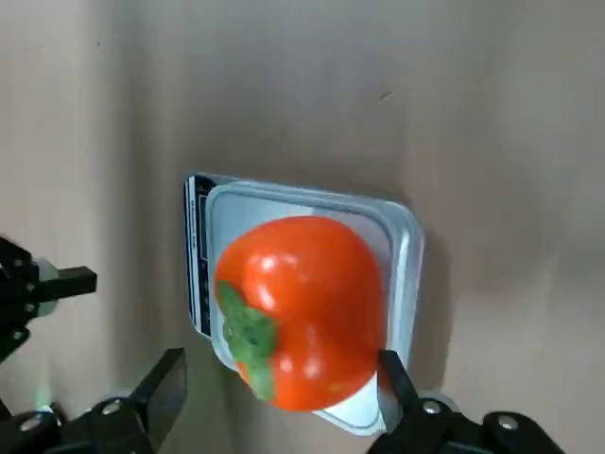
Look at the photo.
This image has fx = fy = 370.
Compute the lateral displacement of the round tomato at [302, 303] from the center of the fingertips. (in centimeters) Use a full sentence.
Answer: The left/right gap between the gripper fingers and the round tomato at [302, 303] measures 0.8 cm to the right.
